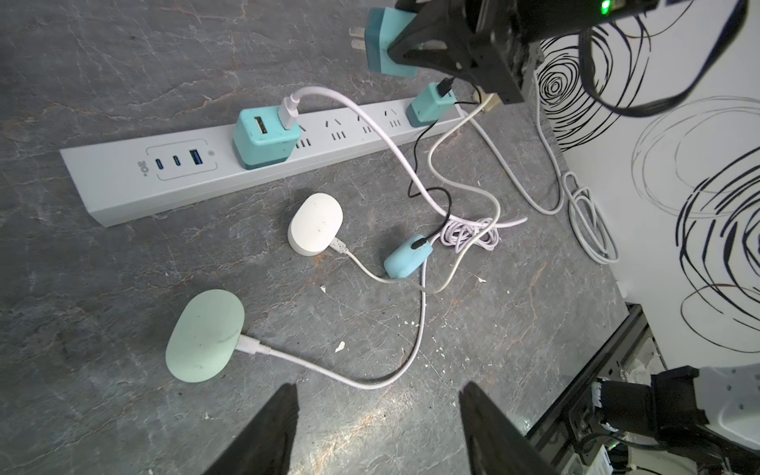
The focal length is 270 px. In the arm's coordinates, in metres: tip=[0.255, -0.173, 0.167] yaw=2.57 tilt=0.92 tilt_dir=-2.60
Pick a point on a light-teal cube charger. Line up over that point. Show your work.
Light-teal cube charger: pixel (405, 261)
Spot straight below the gripper: (285, 360)
Error right in the image ≈ 0.101 m
Error up in the image ≈ 0.085 m
Image right, in the arm's axes = (cos(yaw), sin(yaw)) = (cos(2.57), sin(2.57)) = (-0.841, 0.541)
Image up, in the arm's axes = (-sin(yaw), cos(yaw)) = (-0.541, -0.841)
Move = error right * image right + error up * image up = 0.101 * (-0.841, 0.541) + 0.085 * (-0.541, -0.841) = (-0.131, -0.017) m
New position = tip + move = (0.255, -0.173) + (-0.131, -0.017) = (0.124, -0.190) m
Length of the move = sqrt((-0.131)^2 + (-0.017)^2) = 0.132 m
Already lined up (within 0.02 m)? 0.132 >= 0.02, so no
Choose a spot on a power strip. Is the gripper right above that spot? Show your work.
Power strip: pixel (138, 177)
Spot straight below the gripper: (285, 360)
Error right in the image ≈ -0.117 m
Error up in the image ≈ 0.117 m
Image right, in the arm's axes = (cos(yaw), sin(yaw)) = (cos(2.57), sin(2.57)) = (-0.841, 0.541)
Image up, in the arm's axes = (-sin(yaw), cos(yaw)) = (-0.541, -0.841)
Move = error right * image right + error up * image up = -0.117 * (-0.841, 0.541) + 0.117 * (-0.541, -0.841) = (0.035, -0.162) m
New position = tip + move = (0.255, -0.173) + (0.035, -0.162) = (0.290, -0.335) m
Length of the move = sqrt(0.035^2 + (-0.162)^2) = 0.166 m
Lined up (within 0.02 m)? 0.166 >= 0.02, so no
